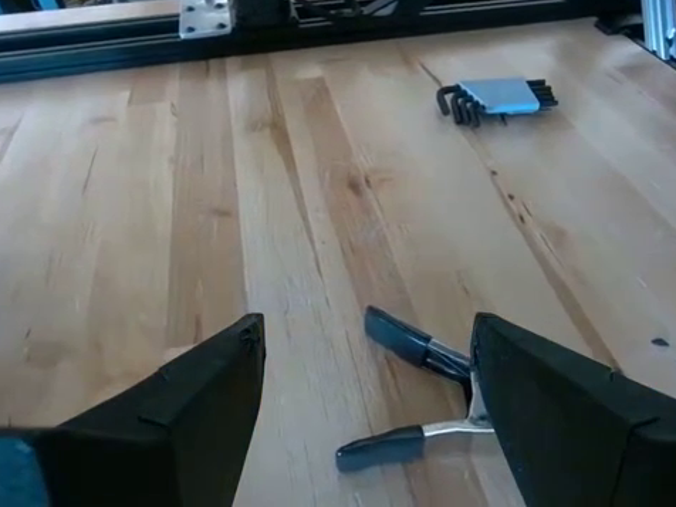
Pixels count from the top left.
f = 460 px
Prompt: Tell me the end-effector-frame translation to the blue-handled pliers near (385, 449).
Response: 1.1 centimetres to the right, then 8.2 centimetres down, then 5.2 centimetres forward

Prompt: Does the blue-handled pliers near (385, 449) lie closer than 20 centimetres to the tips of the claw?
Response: yes

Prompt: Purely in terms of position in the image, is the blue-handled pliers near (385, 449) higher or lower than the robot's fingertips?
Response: lower

